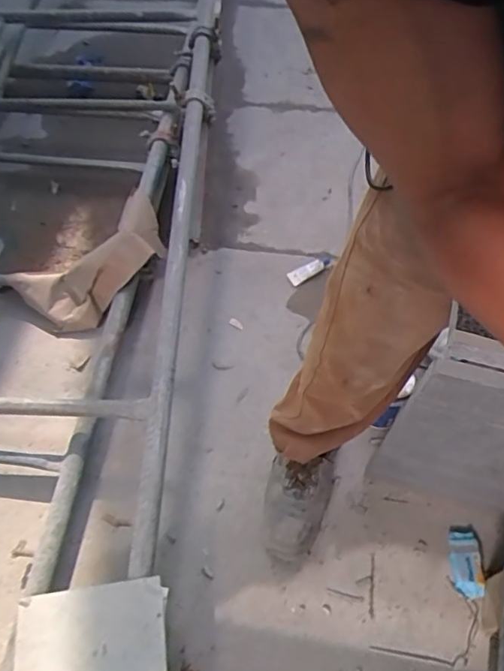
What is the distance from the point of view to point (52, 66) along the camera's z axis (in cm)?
149.9

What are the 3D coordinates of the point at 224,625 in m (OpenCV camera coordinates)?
(-0.048, 0.506, 0.949)

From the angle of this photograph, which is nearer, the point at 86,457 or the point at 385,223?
the point at 385,223

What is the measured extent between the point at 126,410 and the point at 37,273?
433mm

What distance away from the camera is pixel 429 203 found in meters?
0.305

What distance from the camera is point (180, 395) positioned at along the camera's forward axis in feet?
3.842

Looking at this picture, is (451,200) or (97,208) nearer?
(451,200)

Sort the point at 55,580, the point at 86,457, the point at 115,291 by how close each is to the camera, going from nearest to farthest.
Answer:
1. the point at 55,580
2. the point at 86,457
3. the point at 115,291

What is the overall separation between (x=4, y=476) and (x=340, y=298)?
35.31 inches

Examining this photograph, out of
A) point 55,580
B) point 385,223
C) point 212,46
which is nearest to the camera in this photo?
point 385,223

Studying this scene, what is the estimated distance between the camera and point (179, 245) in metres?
1.144

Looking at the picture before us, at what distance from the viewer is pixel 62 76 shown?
4.908 feet

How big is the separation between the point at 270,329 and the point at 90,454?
465 mm

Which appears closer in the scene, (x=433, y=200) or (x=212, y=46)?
(x=433, y=200)

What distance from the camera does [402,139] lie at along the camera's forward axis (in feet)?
0.920

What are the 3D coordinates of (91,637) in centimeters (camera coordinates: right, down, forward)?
(-25.1, 47.3, 85.4)

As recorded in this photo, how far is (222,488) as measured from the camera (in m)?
1.064

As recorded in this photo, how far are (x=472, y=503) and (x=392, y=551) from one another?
0.594ft

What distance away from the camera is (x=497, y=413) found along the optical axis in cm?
57.4

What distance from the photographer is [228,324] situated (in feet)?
4.109

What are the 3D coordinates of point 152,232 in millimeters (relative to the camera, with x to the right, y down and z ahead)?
(-221, -229, 1211)

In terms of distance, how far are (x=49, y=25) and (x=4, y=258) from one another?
2.568 feet

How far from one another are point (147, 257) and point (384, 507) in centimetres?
71.0
